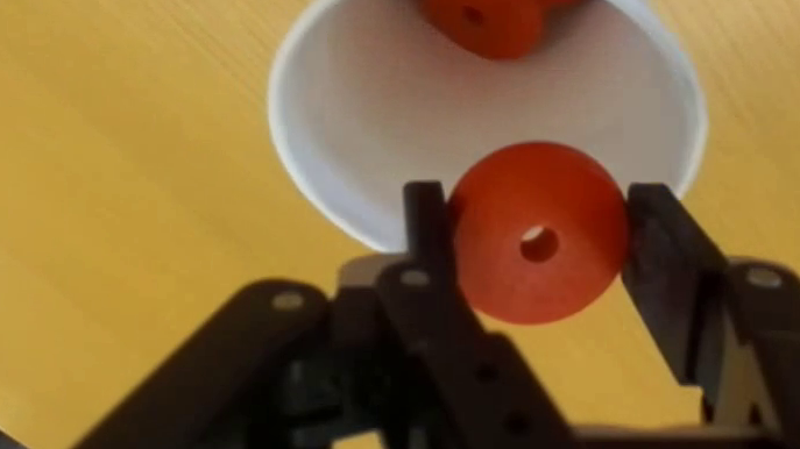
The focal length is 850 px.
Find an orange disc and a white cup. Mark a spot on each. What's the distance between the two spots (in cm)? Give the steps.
Orange disc: pixel (533, 201), depth ≈ 15.8 cm
White cup: pixel (394, 106), depth ≈ 22.4 cm
Offset in the image plane ≈ 3.1 cm
Depth offset = 22.4 − 15.8 = 6.6 cm
Distance = √(offset in the image plane² + depth offset²) = √(3.1² + 6.6²) = 7.3 cm
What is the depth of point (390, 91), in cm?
22.6
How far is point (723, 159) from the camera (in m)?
0.303
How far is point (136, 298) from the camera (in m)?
0.413
